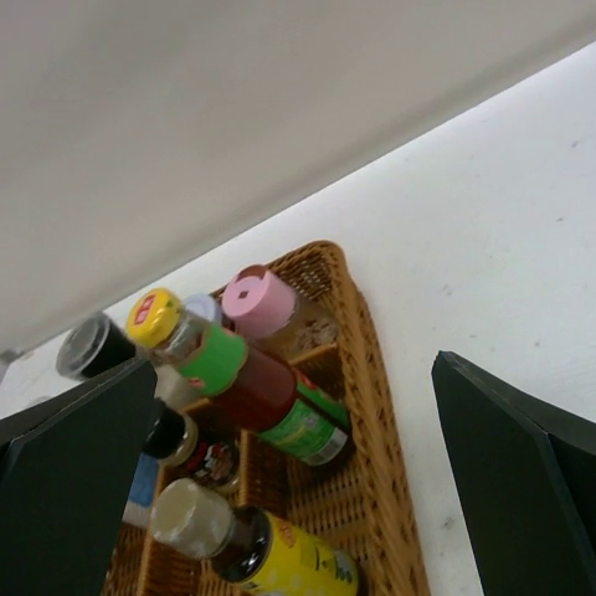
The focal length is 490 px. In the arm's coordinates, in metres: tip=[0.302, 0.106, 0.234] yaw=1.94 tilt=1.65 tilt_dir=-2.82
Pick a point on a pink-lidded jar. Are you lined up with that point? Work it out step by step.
Pink-lidded jar: pixel (283, 322)
Spot straight below the gripper: (509, 558)
Gap right in the image ≈ -0.095 m
Gap up in the image ≈ 0.159 m
Image right, in the arm's axes = (cos(yaw), sin(yaw)) = (cos(1.94), sin(1.94)) = (-0.361, 0.933)
Image up, in the arm's axes = (-sin(yaw), cos(yaw)) = (-0.933, -0.361)
Move = gap right · image right + gap up · image up = -0.095 · (-0.361, 0.933) + 0.159 · (-0.933, -0.361) = (-0.114, -0.146) m
Goal = tip + move = (0.302, 0.106) + (-0.114, -0.146) = (0.188, -0.040) m
Length of the move = √((-0.114)² + (-0.146)²) = 0.185 m
Lined up (within 0.02 m)? 0.185 ≥ 0.02, so no
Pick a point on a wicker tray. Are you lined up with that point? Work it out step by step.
Wicker tray: pixel (354, 505)
Spot straight below the gripper: (509, 558)
Gap right in the image ≈ -0.091 m
Gap up in the image ≈ 0.048 m
Image right, in the arm's axes = (cos(yaw), sin(yaw)) = (cos(1.94), sin(1.94)) = (-0.361, 0.933)
Image up, in the arm's axes = (-sin(yaw), cos(yaw)) = (-0.933, -0.361)
Move = gap right · image right + gap up · image up = -0.091 · (-0.361, 0.933) + 0.048 · (-0.933, -0.361) = (-0.012, -0.102) m
Goal = tip + move = (0.302, 0.106) + (-0.012, -0.102) = (0.290, 0.004) m
Length of the move = √((-0.012)² + (-0.102)²) = 0.103 m
Lined up (within 0.02 m)? 0.103 ≥ 0.02, so no
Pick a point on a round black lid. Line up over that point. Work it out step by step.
Round black lid: pixel (167, 431)
Spot straight below the gripper: (509, 558)
Gap right in the image ≈ -0.184 m
Gap up in the image ≈ 0.088 m
Image right, in the arm's axes = (cos(yaw), sin(yaw)) = (cos(1.94), sin(1.94)) = (-0.361, 0.933)
Image up, in the arm's axes = (-sin(yaw), cos(yaw)) = (-0.933, -0.361)
Move = gap right · image right + gap up · image up = -0.184 · (-0.361, 0.933) + 0.088 · (-0.933, -0.361) = (-0.016, -0.203) m
Goal = tip + move = (0.302, 0.106) + (-0.016, -0.203) = (0.286, -0.097) m
Length of the move = √((-0.016)² + (-0.203)²) = 0.204 m
Lined up already (within 0.02 m)? 0.204 ≥ 0.02, so no
